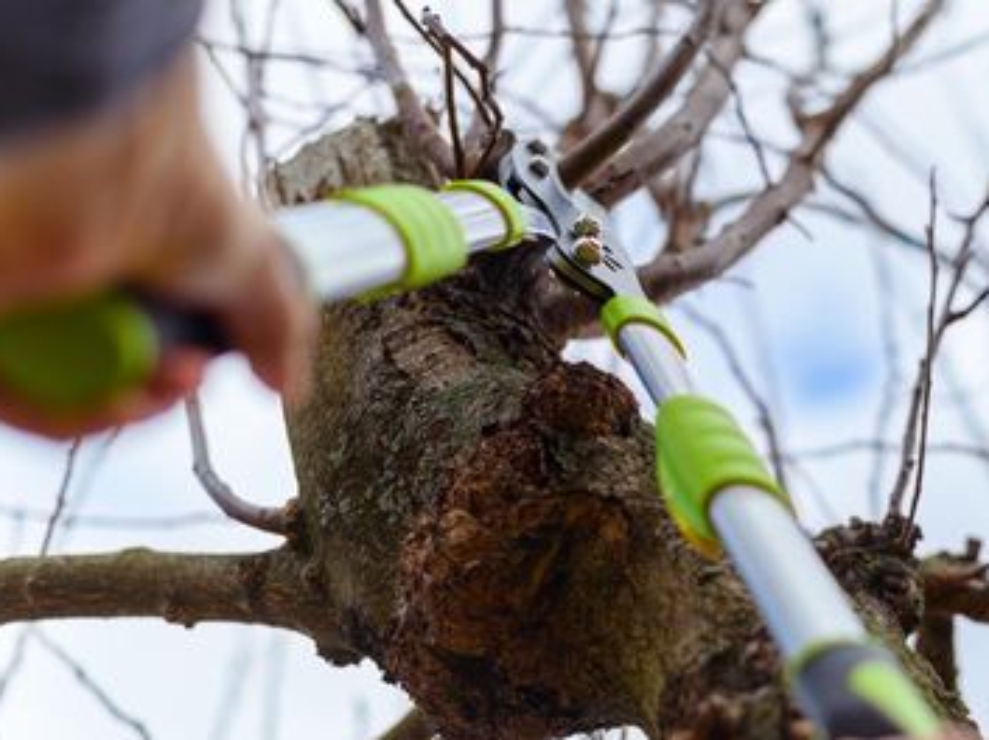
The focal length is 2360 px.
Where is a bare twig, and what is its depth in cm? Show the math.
Pixel: (219, 486)
Opposite edges: (186, 402), (275, 533)
Apparent size = √((275 − 186)² + (533 − 402)²) = 158 px
True size ≈ 11.0 cm
Distance = focal length × true size ÷ apparent size = 2360 × 11.0 ÷ 158 = 164.3 cm
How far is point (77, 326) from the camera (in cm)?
79.7
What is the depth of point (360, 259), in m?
0.972
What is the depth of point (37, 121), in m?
0.763
